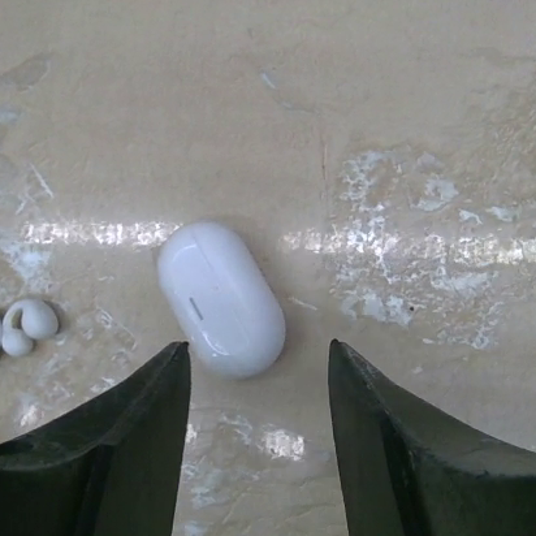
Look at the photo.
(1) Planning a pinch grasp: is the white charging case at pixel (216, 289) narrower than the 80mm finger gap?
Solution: Yes.
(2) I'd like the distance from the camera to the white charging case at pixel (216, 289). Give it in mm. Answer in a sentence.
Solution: The estimated depth of the white charging case at pixel (216, 289) from the camera is 200mm.
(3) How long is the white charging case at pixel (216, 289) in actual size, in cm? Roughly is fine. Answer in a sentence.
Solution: The physical length of the white charging case at pixel (216, 289) comes to roughly 7cm.
